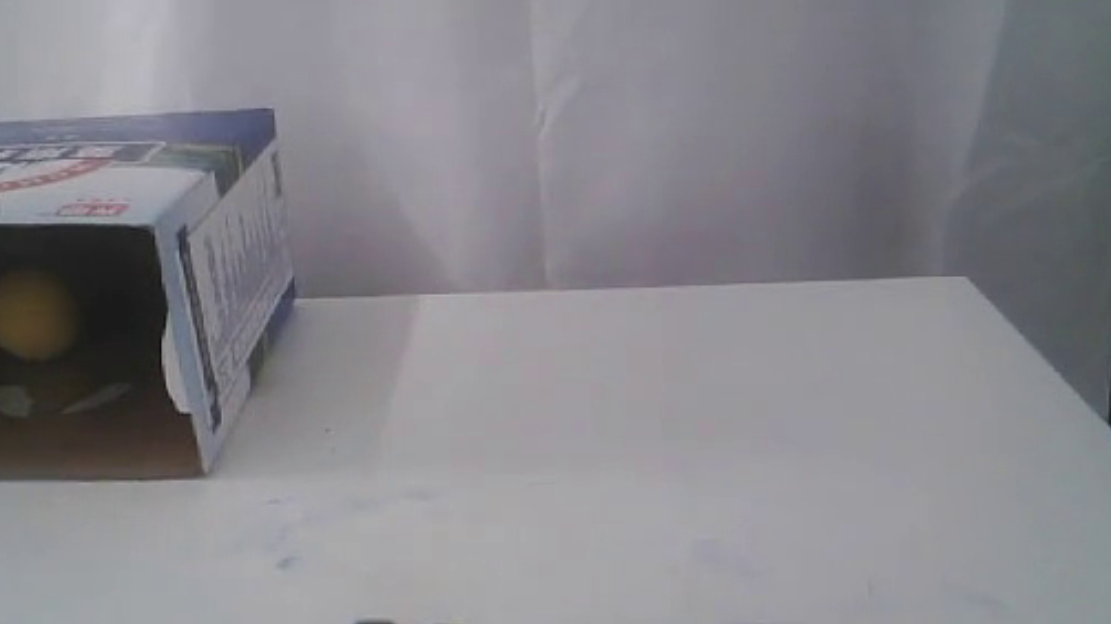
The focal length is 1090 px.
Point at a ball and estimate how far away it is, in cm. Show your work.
Position in the image: (32, 310)
Opposite edges: (30, 268), (30, 359)
Apparent span = 359 − 268 = 91 px
Physical span ≈ 5.5 cm
Distance from the camera = focal length × physical span ÷ apparent span = 1090 × 5.5 ÷ 91 = 65.9 cm
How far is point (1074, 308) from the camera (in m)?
0.784
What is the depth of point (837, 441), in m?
0.533
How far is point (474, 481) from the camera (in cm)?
52.4
